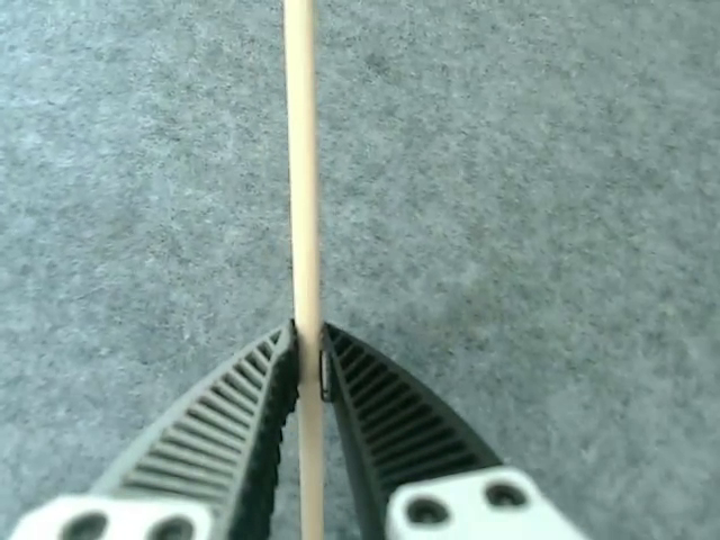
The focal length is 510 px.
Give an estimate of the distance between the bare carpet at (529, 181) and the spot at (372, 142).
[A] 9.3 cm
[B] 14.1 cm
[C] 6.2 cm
[C] 6.2 cm
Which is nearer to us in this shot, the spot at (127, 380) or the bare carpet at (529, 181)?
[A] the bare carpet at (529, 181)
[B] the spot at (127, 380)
[B] the spot at (127, 380)
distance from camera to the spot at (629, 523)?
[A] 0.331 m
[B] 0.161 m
[B] 0.161 m
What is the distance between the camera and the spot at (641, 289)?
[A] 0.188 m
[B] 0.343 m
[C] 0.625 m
[A] 0.188 m
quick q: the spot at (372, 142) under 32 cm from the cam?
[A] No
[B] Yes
[B] Yes
